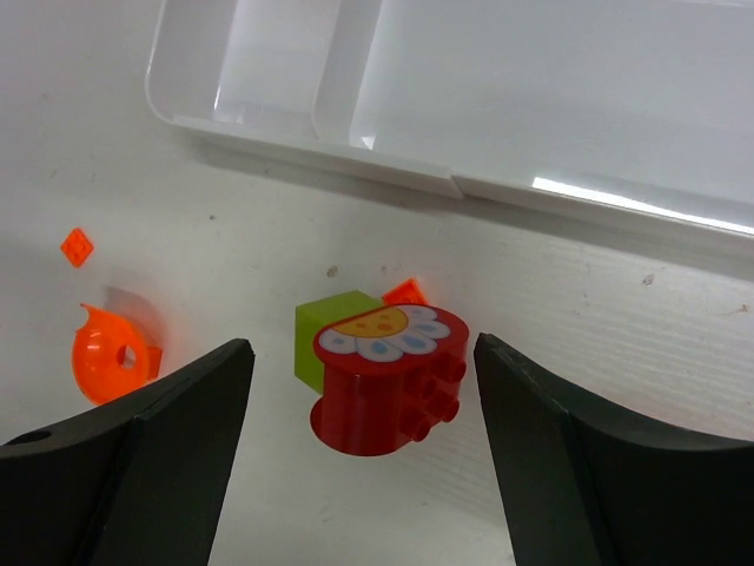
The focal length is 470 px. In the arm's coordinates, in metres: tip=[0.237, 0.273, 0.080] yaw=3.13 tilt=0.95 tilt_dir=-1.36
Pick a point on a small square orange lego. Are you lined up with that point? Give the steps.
Small square orange lego: at (77, 248)
Going straight down, the gripper lands at: (366, 345)
Gap right in the image: about -0.188 m
Gap up in the image: about 0.048 m
Image right, in the arm's axes = (cos(yaw), sin(yaw)) = (cos(3.13), sin(3.13)) = (-1.000, 0.012)
Image up, in the arm's axes = (-sin(yaw), cos(yaw)) = (-0.012, -1.000)
Move = gap right * image right + gap up * image up = -0.188 * (-1.000, 0.012) + 0.048 * (-0.012, -1.000) = (0.187, -0.050) m
Goal = tip + move = (0.237, 0.273) + (0.187, -0.050) = (0.424, 0.223) m
Length of the move = sqrt(0.187^2 + (-0.050)^2) = 0.194 m
Lined up (within 0.02 m)? 0.194 >= 0.02, so no
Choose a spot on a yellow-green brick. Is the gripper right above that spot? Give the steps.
Yellow-green brick: at (315, 315)
Going straight down, the gripper lands at: (366, 345)
Gap right in the image: about -0.026 m
Gap up in the image: about 0.010 m
Image right, in the arm's axes = (cos(yaw), sin(yaw)) = (cos(3.13), sin(3.13)) = (-1.000, 0.012)
Image up, in the arm's axes = (-sin(yaw), cos(yaw)) = (-0.012, -1.000)
Move = gap right * image right + gap up * image up = -0.026 * (-1.000, 0.012) + 0.010 * (-0.012, -1.000) = (0.026, -0.010) m
Goal = tip + move = (0.237, 0.273) + (0.026, -0.010) = (0.263, 0.263) m
Length of the move = sqrt(0.026^2 + (-0.010)^2) = 0.028 m
Lined up (within 0.02 m)? 0.028 >= 0.02, so no
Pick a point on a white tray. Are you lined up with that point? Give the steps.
White tray: at (610, 103)
Going straight down, the gripper lands at: (366, 345)
Gap right in the image: about 0.083 m
Gap up in the image: about 0.089 m
Image right, in the arm's axes = (cos(yaw), sin(yaw)) = (cos(3.13), sin(3.13)) = (-1.000, 0.012)
Image up, in the arm's axes = (-sin(yaw), cos(yaw)) = (-0.012, -1.000)
Move = gap right * image right + gap up * image up = 0.083 * (-1.000, 0.012) + 0.089 * (-0.012, -1.000) = (-0.084, -0.088) m
Goal = tip + move = (0.237, 0.273) + (-0.084, -0.088) = (0.153, 0.185) m
Length of the move = sqrt((-0.084)^2 + (-0.088)^2) = 0.122 m
Lined up (within 0.02 m)? 0.122 >= 0.02, so no
